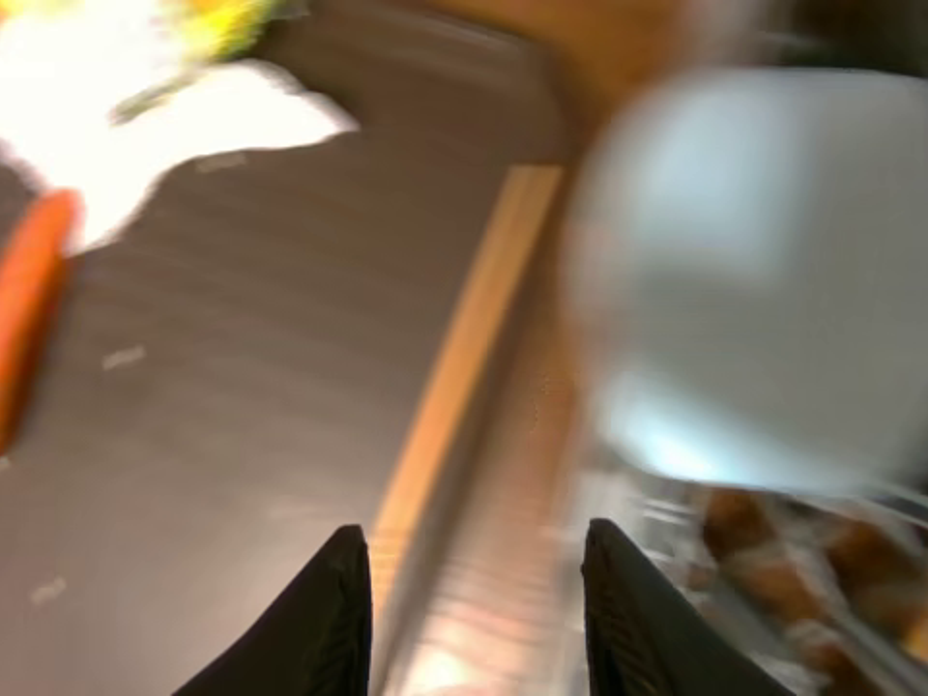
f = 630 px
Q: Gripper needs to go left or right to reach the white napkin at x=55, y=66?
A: left
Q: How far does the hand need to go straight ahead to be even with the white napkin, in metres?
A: 0.21
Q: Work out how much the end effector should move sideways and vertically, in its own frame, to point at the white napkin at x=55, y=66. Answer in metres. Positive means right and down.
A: -0.18, -0.07
